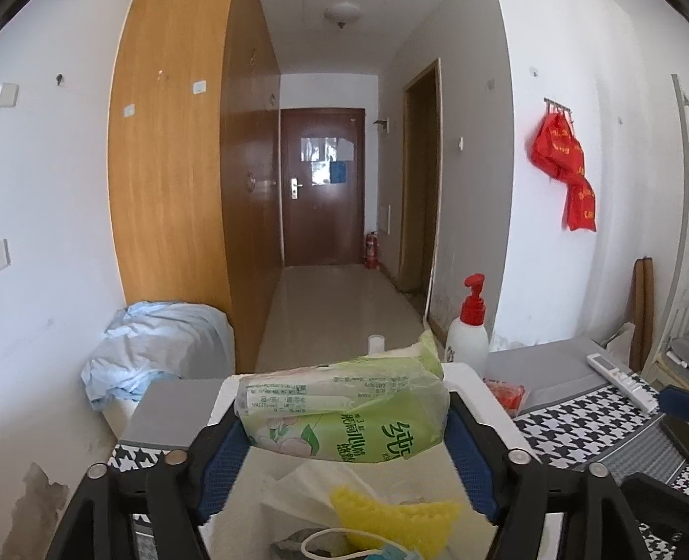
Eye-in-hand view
> Distance between the surface at (x=311, y=81) and the surface at (x=584, y=230) please
[metres] Tell me briefly.
3.41 m or so.
> Based on this photo, what's the distance between the surface at (x=275, y=336) and the surface at (x=428, y=70), in metres? Tell me briefly.
Roughly 2.33 m.
> From this vantage point, how far off is the surface at (x=127, y=175), in metres? Tell me briefly.
1.05 m, roughly.
> Can you tell me whether the surface at (x=311, y=81) or the surface at (x=584, y=230) is closer to the camera? Tell me briefly.
I'd say the surface at (x=584, y=230).
